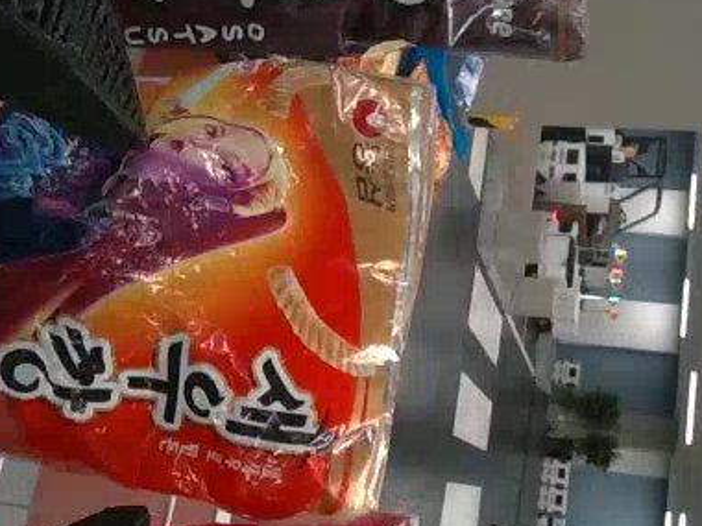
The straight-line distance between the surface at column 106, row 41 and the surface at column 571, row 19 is 179mm.
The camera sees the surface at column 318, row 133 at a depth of 238mm.
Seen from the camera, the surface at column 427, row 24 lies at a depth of 271mm.
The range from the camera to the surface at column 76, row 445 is 218mm.
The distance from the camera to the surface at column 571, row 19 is 264mm.
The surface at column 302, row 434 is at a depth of 220mm.
